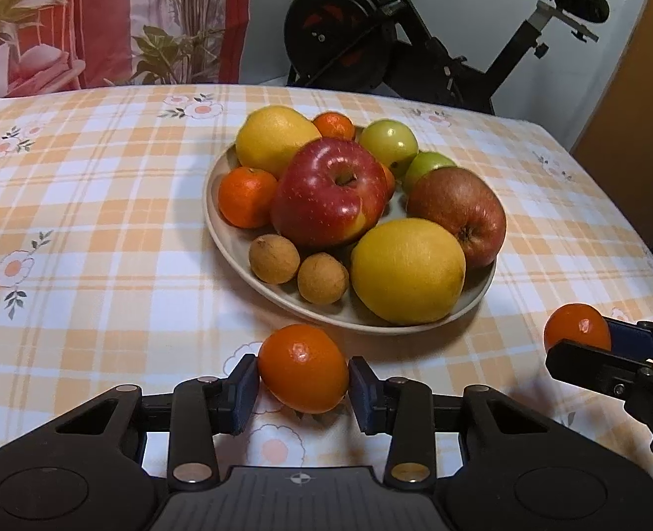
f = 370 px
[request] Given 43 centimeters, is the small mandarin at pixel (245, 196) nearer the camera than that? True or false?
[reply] true
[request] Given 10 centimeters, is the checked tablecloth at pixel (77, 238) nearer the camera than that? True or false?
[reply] false
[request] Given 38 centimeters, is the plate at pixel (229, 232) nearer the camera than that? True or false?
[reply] true
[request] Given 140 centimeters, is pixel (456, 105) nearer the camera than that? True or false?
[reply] true
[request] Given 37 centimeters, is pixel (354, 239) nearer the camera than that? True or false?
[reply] true
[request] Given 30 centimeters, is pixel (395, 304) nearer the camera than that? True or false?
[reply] true
